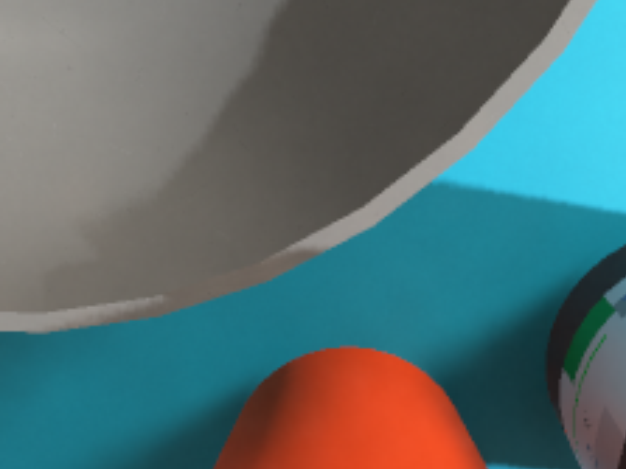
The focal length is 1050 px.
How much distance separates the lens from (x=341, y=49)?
17.5 cm

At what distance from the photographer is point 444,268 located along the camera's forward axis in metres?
0.207

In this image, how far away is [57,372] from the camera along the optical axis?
0.702 feet

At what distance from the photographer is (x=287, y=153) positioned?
0.555ft

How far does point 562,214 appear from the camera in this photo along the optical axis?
20.4 cm

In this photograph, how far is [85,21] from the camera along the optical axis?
0.626 ft

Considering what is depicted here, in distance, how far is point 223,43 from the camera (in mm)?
185
